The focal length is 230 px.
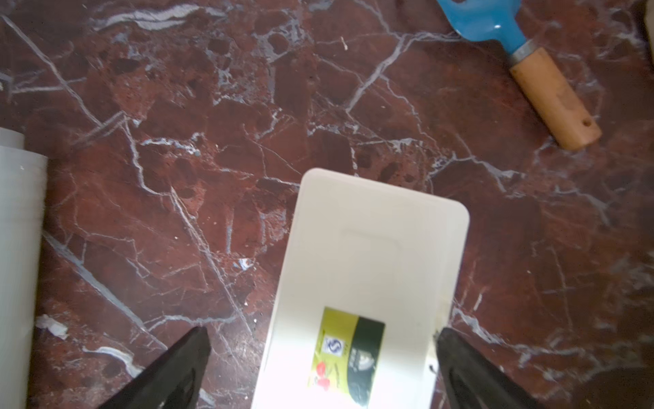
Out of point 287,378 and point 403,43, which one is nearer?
point 287,378

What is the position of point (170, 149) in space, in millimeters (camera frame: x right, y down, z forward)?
(-134, -47, 207)

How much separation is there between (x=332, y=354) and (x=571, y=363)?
22.4 centimetres

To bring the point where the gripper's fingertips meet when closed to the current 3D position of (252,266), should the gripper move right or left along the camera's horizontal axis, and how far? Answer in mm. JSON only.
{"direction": "left", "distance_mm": 59}

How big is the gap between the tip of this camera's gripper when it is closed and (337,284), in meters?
0.023

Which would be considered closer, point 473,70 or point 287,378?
point 287,378

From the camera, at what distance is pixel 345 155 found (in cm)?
20.1

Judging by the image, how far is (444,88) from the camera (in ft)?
0.657

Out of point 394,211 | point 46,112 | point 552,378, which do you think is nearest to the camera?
point 394,211

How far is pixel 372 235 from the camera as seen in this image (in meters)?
0.111

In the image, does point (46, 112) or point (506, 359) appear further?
point (46, 112)

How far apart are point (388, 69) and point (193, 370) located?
0.762 feet

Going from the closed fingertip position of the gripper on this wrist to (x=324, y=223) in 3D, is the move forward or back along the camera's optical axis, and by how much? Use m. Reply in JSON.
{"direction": "forward", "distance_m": 0.018}

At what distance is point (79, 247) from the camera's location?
20.7cm

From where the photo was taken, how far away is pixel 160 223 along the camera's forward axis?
0.205 metres

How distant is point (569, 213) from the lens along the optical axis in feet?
0.635

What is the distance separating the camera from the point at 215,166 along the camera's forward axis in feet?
0.673

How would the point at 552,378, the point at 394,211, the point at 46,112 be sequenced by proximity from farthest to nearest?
the point at 46,112
the point at 552,378
the point at 394,211

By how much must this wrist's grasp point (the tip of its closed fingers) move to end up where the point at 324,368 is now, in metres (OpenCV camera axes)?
(0.002, 0.023, 0.016)

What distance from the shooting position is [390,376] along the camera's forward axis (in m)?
0.109

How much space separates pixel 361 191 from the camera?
0.112m

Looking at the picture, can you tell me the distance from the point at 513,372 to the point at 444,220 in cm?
18.0

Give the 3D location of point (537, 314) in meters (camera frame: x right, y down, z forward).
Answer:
(0.183, 0.084, 0.192)

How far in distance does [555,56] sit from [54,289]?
0.482m

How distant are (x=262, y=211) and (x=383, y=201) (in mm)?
122

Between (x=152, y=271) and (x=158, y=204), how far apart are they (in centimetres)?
5.6

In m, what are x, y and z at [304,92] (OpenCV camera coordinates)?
(-0.013, -0.094, 0.204)
